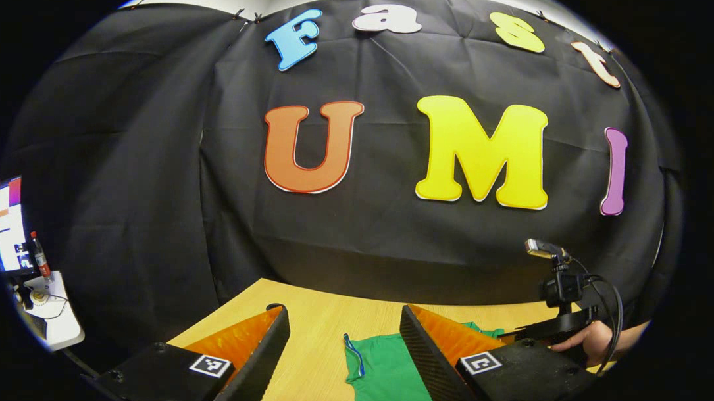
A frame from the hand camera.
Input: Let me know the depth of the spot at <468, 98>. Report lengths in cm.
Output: 38.0 centimetres
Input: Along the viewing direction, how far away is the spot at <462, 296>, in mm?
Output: 434 millimetres
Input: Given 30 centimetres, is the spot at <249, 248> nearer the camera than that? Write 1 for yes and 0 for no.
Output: 0
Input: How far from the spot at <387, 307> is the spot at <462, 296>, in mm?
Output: 196 millimetres
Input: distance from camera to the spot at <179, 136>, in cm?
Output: 43.6 centimetres
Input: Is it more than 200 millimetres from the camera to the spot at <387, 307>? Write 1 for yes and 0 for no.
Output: 1
